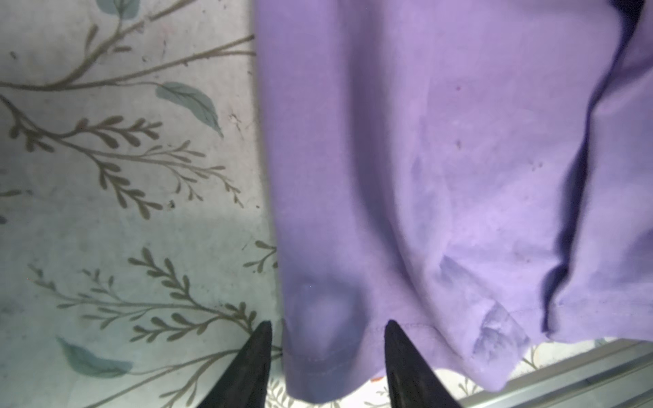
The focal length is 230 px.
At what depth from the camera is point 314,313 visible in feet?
0.336

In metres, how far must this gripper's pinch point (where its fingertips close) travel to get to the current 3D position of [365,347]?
0.026

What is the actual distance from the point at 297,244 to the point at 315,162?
1.33 inches

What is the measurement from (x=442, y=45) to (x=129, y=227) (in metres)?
0.144

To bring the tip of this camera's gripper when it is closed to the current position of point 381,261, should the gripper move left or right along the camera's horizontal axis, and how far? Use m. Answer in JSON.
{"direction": "right", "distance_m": 0.026}

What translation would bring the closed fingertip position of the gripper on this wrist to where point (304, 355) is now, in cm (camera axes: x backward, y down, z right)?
(-1.0, 1.3, -0.9)

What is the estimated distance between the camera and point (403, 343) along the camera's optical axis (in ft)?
0.260

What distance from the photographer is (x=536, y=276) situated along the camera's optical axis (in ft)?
0.394

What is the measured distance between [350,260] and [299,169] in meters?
0.044

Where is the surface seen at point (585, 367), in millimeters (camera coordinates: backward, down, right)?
(-150, 100, 170)

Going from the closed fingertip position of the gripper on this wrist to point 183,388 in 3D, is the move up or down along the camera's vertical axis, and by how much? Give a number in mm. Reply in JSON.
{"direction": "down", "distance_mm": 25}

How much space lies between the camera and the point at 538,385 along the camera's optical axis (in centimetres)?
14.3

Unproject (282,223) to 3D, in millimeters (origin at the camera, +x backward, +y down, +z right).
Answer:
(-99, 8, -19)

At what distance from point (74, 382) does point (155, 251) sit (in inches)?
2.32

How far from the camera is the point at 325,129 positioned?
0.096 meters

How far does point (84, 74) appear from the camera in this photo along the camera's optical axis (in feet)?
0.269

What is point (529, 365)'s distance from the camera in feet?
0.454

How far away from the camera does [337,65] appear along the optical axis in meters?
0.093

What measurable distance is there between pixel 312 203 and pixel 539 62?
11.9cm

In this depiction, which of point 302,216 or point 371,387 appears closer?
point 302,216

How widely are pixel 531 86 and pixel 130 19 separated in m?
0.167

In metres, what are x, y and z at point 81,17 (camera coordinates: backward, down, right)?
(-0.080, -0.061, -0.086)

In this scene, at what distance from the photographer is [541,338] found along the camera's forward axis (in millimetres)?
131

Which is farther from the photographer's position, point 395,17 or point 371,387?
point 371,387

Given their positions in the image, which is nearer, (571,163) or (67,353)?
(67,353)
